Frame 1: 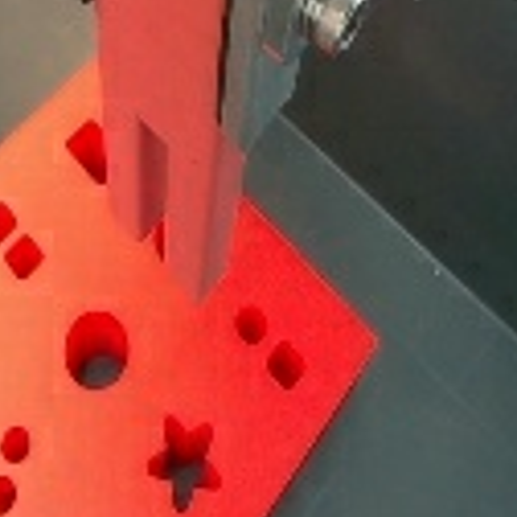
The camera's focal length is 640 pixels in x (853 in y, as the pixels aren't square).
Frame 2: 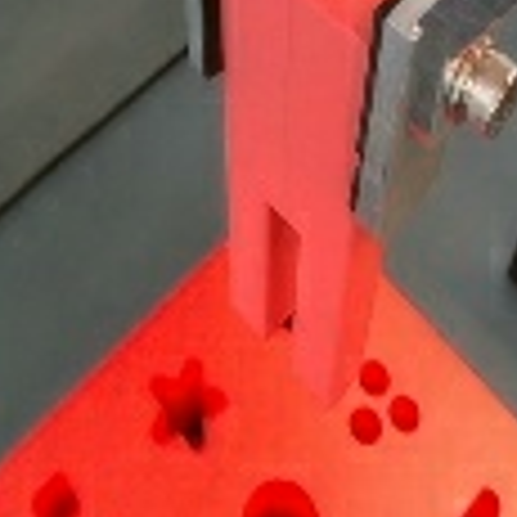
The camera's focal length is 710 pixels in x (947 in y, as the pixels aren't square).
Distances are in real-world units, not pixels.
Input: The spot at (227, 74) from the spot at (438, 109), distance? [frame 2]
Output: About 0.057 m apart.
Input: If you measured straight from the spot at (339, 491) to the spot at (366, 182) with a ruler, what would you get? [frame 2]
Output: About 0.218 m, straight-line.
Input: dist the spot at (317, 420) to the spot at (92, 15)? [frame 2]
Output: Best guess: 0.265 m.
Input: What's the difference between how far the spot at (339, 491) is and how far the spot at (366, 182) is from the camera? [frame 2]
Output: That's about 0.196 m.
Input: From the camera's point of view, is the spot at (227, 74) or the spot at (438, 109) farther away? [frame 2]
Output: That's the spot at (227, 74).
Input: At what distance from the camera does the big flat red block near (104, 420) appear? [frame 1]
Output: Maybe 0.338 m.
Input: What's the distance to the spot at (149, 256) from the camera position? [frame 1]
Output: That's 0.377 m.
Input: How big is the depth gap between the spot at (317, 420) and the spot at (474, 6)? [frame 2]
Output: Just about 0.240 m.
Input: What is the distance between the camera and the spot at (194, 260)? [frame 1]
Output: That's 0.174 m.
